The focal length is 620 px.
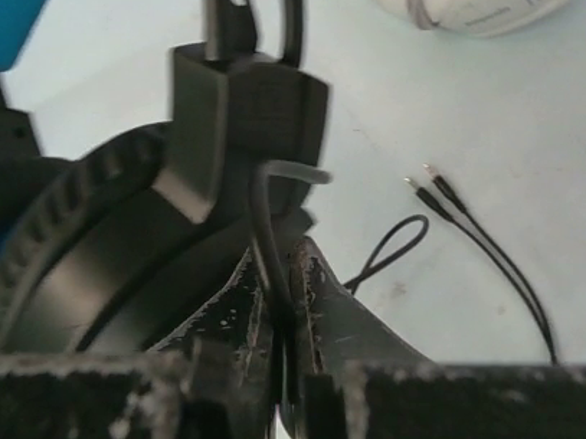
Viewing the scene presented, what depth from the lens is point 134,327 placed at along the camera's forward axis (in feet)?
0.469

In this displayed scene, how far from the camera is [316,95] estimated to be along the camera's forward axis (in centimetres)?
16.1

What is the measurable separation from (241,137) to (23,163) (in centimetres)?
13.3

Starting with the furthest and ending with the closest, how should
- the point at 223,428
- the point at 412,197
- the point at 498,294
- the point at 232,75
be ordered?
the point at 412,197 > the point at 498,294 > the point at 232,75 > the point at 223,428

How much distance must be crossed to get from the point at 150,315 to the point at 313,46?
0.446 metres

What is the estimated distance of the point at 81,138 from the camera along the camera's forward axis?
0.555 meters

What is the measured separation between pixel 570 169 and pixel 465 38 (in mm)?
146

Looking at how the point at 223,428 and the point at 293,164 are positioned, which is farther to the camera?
the point at 293,164

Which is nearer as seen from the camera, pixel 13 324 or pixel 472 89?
pixel 13 324

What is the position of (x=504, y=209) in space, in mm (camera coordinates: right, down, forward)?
(156, -8, 461)

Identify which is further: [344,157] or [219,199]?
[344,157]

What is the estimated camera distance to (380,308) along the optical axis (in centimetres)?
44.8

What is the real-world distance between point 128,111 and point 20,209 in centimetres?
34.6

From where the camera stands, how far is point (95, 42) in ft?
1.962

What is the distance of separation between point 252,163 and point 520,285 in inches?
13.39

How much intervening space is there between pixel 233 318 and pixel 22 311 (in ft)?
0.272

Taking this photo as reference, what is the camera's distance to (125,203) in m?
0.150

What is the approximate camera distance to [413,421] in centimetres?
3.3

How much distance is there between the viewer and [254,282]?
11.0 centimetres

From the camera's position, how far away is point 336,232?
0.476m

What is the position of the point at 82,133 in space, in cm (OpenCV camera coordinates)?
(-19.1, -7.9, 55.7)

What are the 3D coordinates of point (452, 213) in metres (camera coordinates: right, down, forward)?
(0.119, -0.005, 0.466)

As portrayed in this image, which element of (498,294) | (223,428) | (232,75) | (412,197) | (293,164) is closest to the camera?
(223,428)
